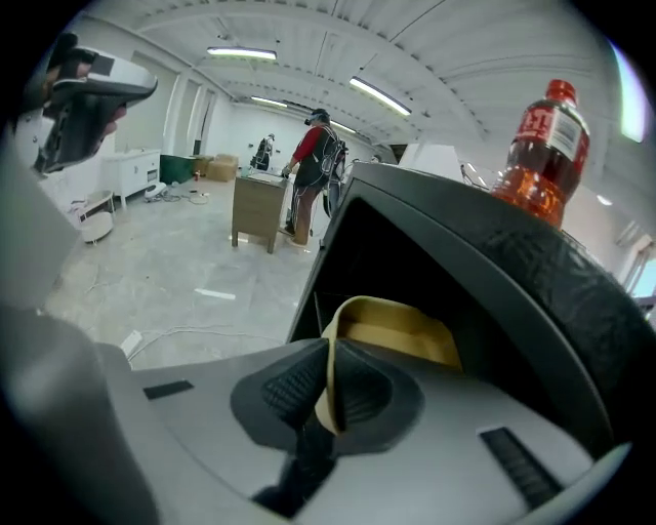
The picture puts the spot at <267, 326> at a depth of 100 cm.
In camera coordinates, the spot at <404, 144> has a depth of 344 cm.
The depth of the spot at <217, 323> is 87 cm.
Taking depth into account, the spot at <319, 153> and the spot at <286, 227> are 103 cm apart.
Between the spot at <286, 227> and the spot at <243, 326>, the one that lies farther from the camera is the spot at <286, 227>.
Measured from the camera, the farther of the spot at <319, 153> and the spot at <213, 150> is the spot at <213, 150>.
